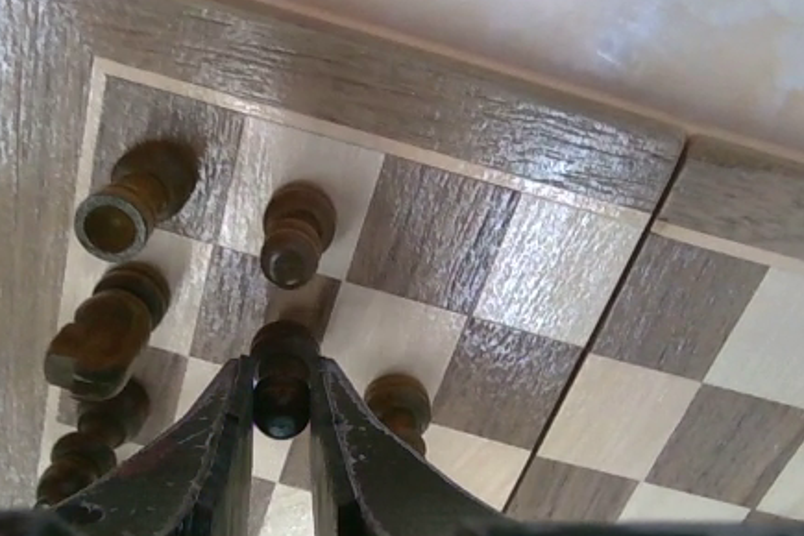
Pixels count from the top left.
The gripper's remaining advance to be level with the chessboard at (450, 122) is 3.8 cm.
Measured against the claw, the chessboard at (450, 122) lies right.
